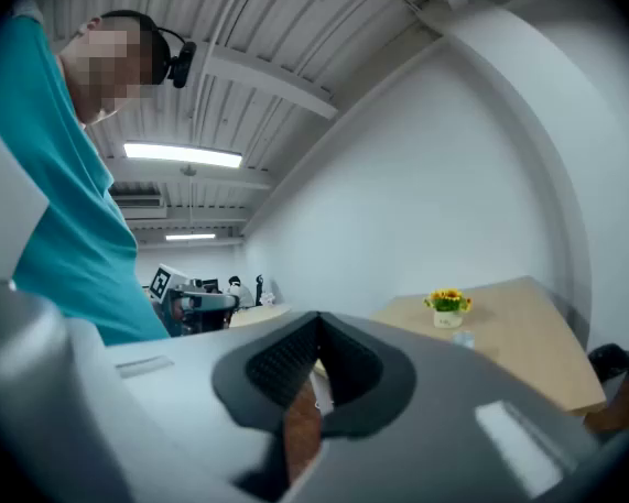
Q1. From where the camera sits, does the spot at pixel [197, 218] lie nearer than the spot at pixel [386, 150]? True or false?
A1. false

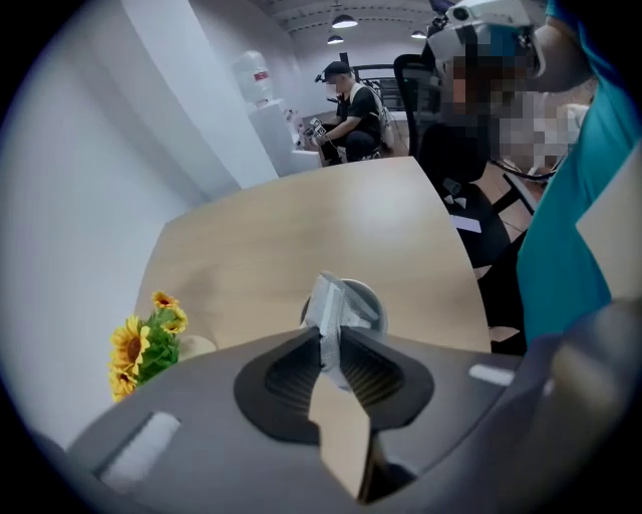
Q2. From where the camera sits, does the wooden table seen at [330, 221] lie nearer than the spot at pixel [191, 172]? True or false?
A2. true

